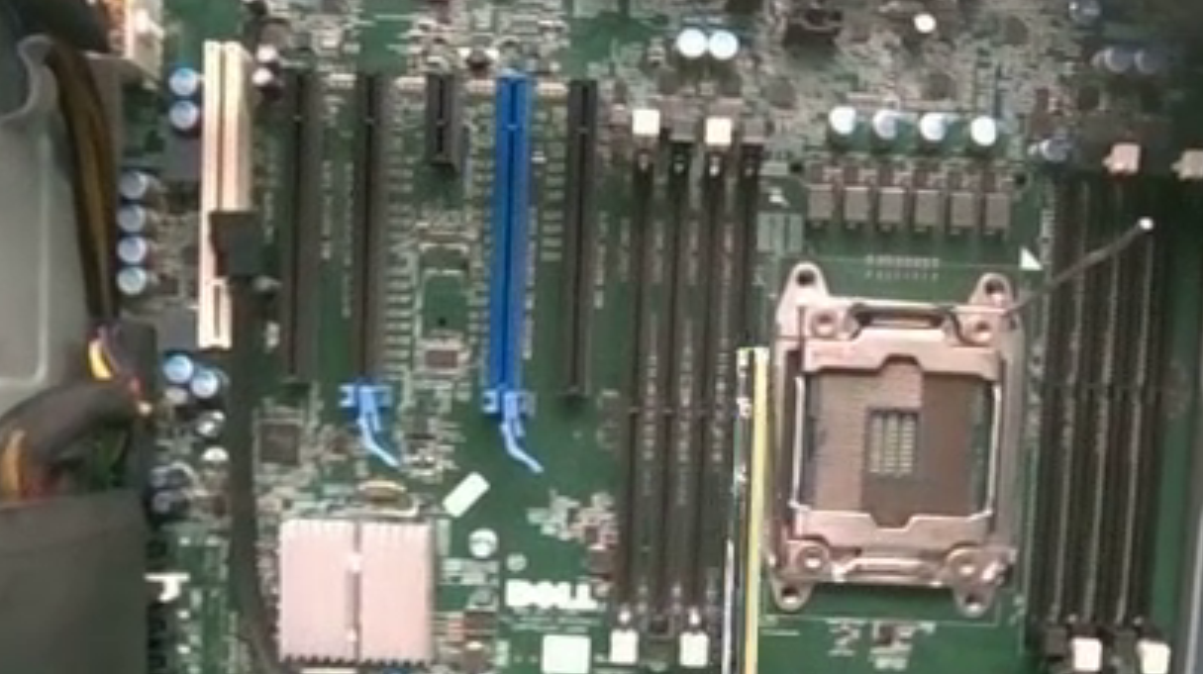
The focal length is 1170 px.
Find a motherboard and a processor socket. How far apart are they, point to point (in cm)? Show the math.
Motherboard: pixel (738, 286), depth ≈ 34.5 cm
Processor socket: pixel (895, 396), depth ≈ 34.8 cm
Offset in the image plane ≈ 5.7 cm
Depth offset = 34.8 - 34.5 = 0.3 cm
Straight-line distance = √(offset in the image plane² + depth offset²) = √(5.7² + 0.3²) = 5.7 cm
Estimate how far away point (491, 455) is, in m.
0.351
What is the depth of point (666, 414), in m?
0.347
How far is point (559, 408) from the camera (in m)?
0.351
